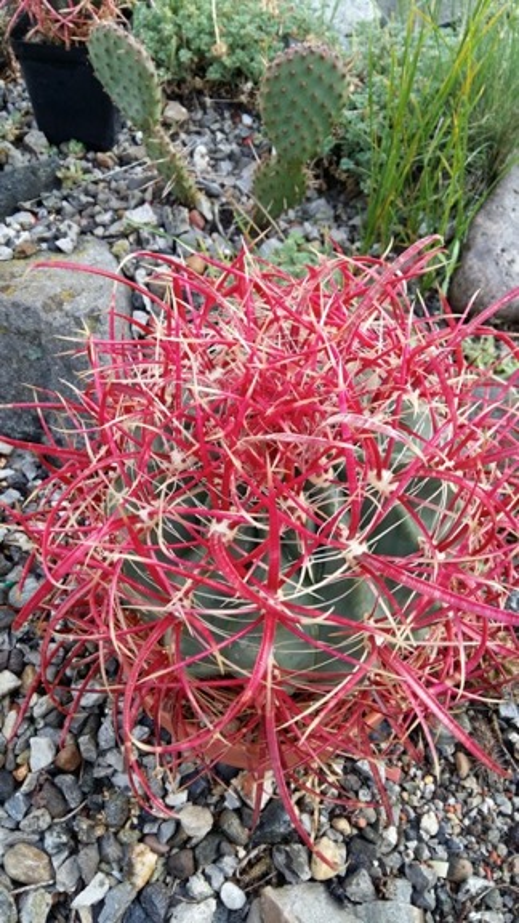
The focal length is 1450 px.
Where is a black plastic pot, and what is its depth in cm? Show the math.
Position in the image: (66, 95)
Edge pixels: (15, 32), (108, 149)
Apparent size = sqrt((108 - 15)**2 + (149 - 32)**2) = 149 px
Real size ~ 13.0 cm
Distance from the camera = focal length * real size / apparent size = 1450 * 13.0 / 149 = 126.5 cm
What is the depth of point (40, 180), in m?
1.240
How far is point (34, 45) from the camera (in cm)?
125.3
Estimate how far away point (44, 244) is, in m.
1.184
